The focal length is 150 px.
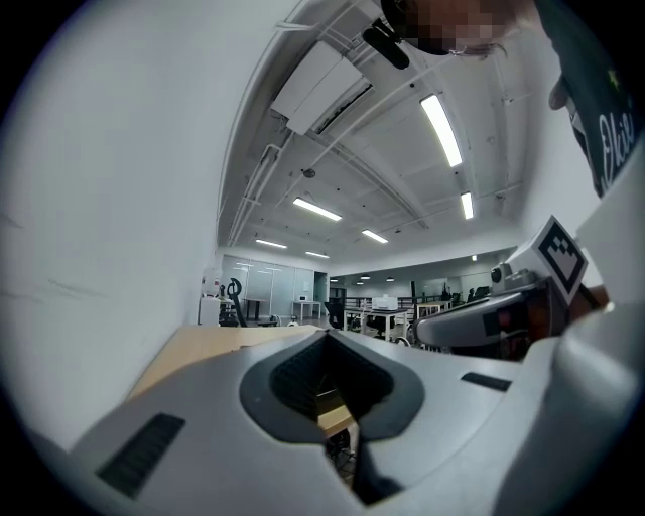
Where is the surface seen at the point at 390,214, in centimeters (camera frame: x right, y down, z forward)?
(200.7, -133.1, 424.7)

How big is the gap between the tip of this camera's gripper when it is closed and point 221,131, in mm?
1202

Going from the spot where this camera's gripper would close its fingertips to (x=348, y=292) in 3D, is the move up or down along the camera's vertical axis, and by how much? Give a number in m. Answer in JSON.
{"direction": "down", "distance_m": 1.118}

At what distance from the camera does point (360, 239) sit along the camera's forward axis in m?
5.382

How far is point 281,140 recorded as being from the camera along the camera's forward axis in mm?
1682

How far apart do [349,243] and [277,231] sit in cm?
266.1

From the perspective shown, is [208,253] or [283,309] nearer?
[208,253]

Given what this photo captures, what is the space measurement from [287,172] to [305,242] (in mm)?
3015

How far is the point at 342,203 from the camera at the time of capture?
12.685 feet

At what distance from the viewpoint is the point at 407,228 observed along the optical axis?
465.6cm

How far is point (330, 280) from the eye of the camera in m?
5.061

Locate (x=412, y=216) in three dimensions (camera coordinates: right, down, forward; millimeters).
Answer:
(2554, -1213, 3912)

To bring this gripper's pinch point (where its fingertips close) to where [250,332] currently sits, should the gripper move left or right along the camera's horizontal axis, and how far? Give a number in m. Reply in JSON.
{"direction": "left", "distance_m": 0.478}

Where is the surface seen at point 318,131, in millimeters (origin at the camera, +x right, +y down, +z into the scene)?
(-56, -1515, 1498)

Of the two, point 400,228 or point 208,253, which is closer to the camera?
point 208,253

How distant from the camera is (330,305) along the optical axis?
3417 millimetres

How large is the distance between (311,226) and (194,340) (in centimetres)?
487.8

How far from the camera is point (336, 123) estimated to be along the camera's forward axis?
1418 millimetres

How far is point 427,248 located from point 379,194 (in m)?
2.622

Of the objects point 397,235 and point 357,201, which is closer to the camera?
point 357,201

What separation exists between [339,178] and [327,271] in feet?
10.282

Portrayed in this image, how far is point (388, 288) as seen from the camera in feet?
16.374

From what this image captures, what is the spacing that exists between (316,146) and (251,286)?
14.187 ft

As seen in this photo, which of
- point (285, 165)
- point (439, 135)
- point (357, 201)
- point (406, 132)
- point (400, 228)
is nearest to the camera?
point (439, 135)

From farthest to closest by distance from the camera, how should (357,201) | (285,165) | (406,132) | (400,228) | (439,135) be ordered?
(400,228), (357,201), (285,165), (406,132), (439,135)

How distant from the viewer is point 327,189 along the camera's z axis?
3.384 meters

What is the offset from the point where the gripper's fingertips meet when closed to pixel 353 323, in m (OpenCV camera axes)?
(0.754, 1.620, 3.591)
